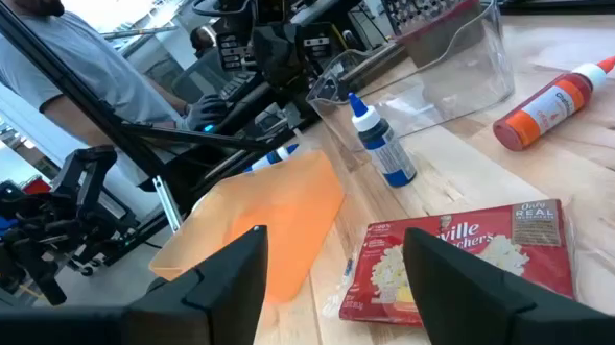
- gripper left or right of the bottle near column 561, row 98?
= left
- Does forward motion of 0.1 m put the gripper's fingertips on the near side of the point level with the orange cap near column 608, row 63?
= yes
- Camera stays still; the orange cap near column 608, row 63 moves. Right or left to be horizontally centred?
= left
